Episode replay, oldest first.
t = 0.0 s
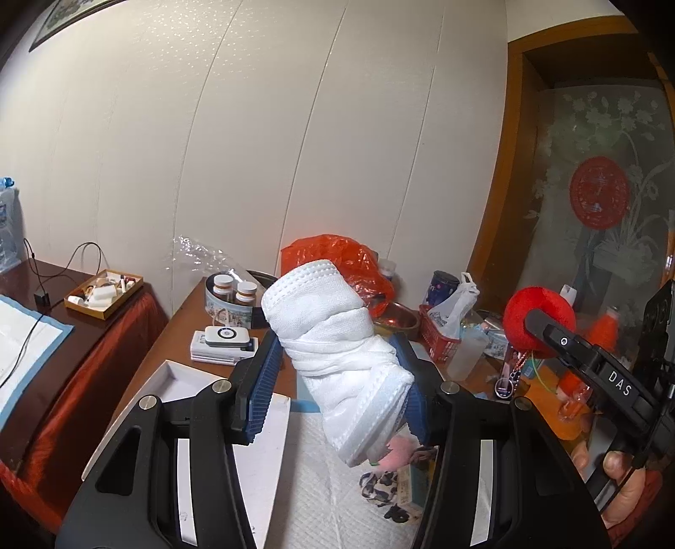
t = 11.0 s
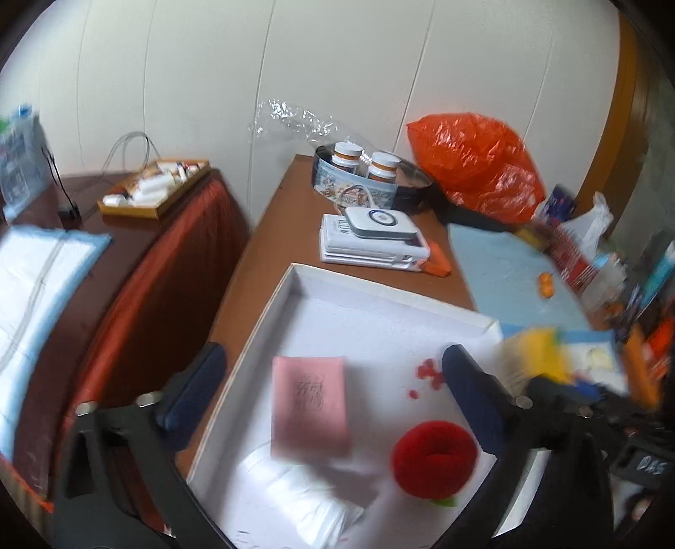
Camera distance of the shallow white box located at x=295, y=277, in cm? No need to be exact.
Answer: 28 centimetres
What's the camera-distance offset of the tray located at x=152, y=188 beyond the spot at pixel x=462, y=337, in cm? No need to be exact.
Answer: 20 centimetres
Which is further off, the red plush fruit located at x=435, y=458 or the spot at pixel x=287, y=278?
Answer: the spot at pixel x=287, y=278
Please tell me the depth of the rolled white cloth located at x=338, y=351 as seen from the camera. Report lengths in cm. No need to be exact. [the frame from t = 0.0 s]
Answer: 10 centimetres
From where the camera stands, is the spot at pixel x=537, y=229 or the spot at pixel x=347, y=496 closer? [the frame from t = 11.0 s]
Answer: the spot at pixel x=347, y=496
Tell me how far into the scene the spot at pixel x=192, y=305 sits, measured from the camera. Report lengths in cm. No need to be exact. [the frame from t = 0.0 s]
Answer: 67 centimetres
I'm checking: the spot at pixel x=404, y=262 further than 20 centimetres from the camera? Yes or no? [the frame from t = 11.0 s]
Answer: yes
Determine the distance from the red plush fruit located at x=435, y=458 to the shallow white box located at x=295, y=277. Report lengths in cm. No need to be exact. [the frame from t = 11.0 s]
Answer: 22 centimetres
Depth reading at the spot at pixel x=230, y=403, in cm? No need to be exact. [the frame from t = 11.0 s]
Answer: 17 centimetres
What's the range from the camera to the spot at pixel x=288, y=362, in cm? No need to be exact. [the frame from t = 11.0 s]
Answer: 19 centimetres
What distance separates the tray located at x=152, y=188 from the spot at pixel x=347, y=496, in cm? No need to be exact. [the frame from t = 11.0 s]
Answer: 68 centimetres
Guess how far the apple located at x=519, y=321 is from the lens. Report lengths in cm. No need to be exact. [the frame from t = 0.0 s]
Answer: 16 centimetres
